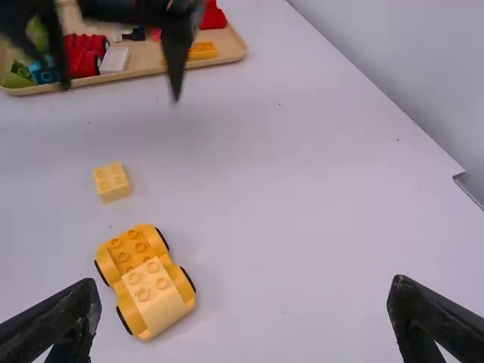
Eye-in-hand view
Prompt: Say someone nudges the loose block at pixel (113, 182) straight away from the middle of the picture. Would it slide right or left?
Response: Left.

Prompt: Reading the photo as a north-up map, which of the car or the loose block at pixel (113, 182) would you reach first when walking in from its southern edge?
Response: The car.

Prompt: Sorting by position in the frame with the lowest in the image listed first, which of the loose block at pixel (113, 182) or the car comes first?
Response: The car.

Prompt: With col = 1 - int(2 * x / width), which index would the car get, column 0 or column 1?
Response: Column 1.

